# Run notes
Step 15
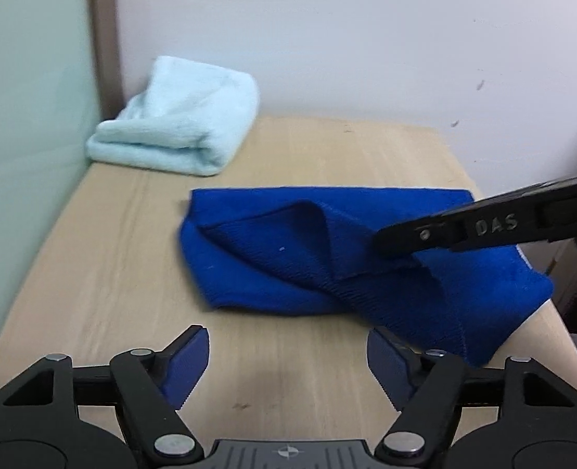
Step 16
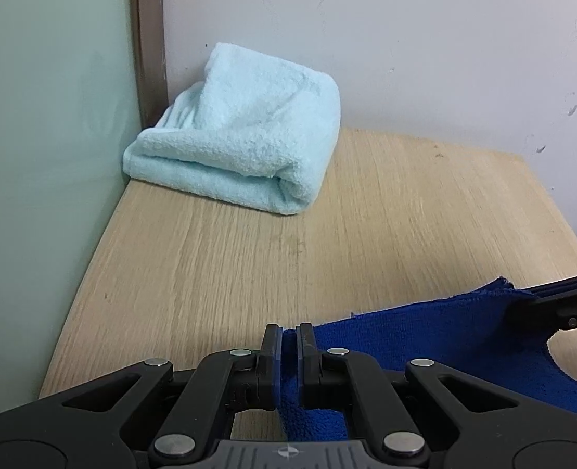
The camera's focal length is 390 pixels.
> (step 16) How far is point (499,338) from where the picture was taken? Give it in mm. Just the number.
177
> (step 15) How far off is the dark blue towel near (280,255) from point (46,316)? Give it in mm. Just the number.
163
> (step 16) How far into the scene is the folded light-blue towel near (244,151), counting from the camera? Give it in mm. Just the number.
260
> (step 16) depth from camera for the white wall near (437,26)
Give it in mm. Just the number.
327
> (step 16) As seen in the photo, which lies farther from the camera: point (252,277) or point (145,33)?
point (145,33)
